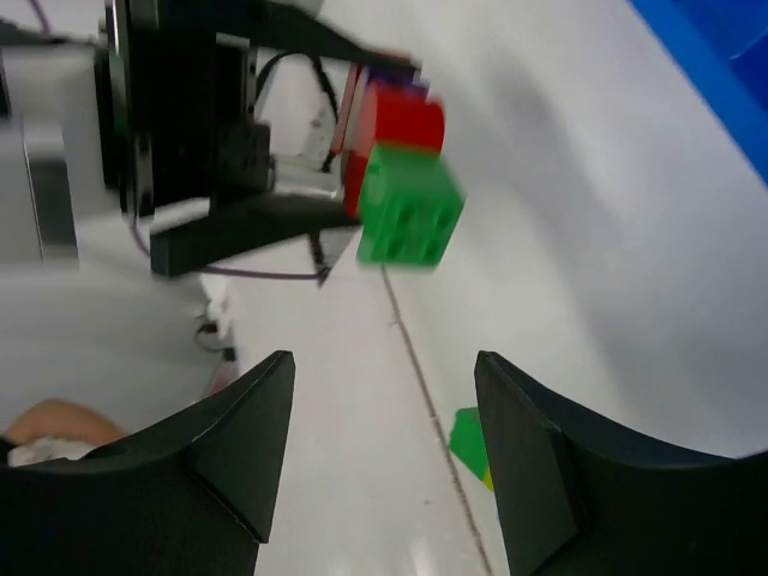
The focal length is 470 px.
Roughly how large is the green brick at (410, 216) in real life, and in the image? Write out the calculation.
True size ≈ 4.8 cm
Endpoints: (406, 266), (416, 151)
Size in pixels = √((416 - 406)² + (266 - 151)²) = 115 px
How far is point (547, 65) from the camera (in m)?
0.322
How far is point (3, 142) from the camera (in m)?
0.121
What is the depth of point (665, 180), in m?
0.254
